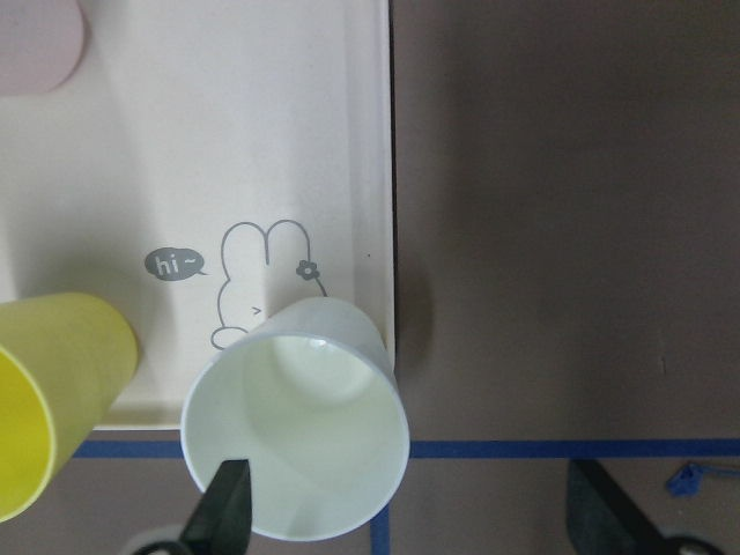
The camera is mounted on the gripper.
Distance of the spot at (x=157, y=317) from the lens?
0.251 meters

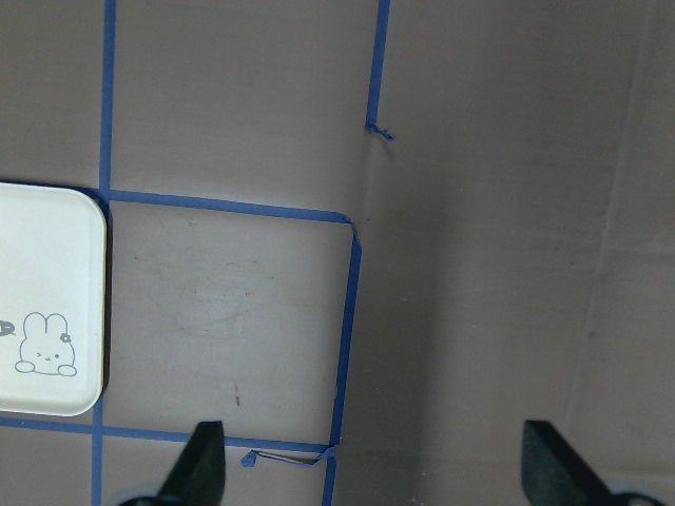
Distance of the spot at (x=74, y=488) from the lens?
0.505 meters

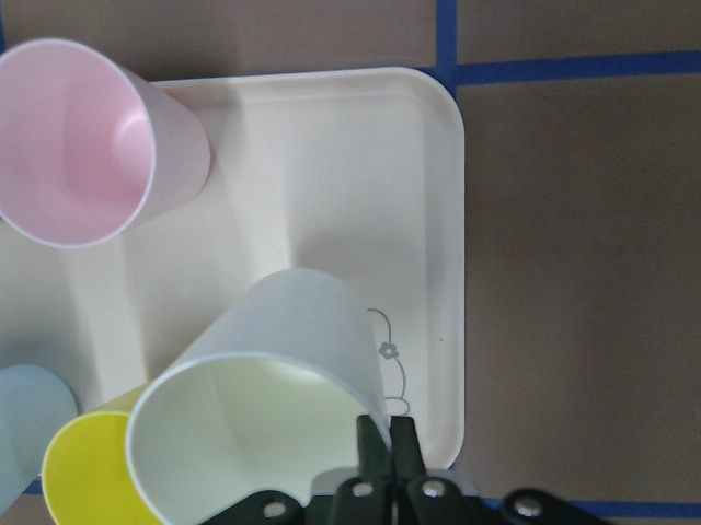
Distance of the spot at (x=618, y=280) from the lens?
0.284 meters

